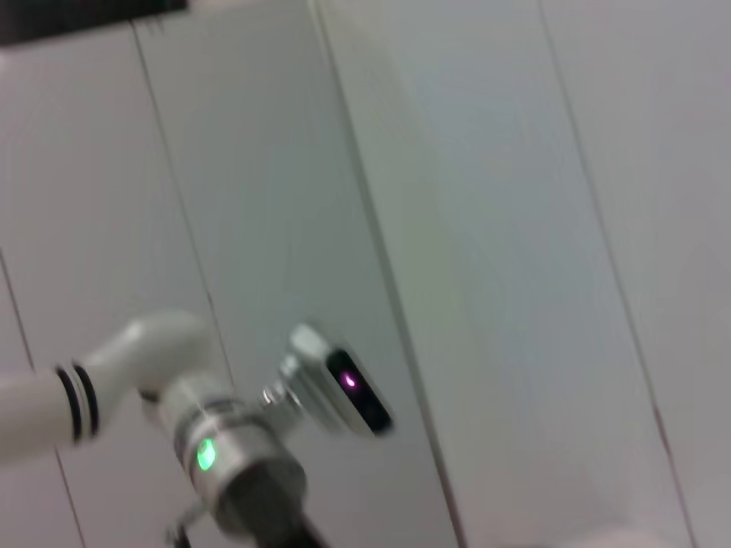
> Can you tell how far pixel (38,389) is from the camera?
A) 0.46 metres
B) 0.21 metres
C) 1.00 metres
A
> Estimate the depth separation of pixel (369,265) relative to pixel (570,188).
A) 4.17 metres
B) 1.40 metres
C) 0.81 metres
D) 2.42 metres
C
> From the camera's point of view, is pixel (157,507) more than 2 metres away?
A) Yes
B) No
B
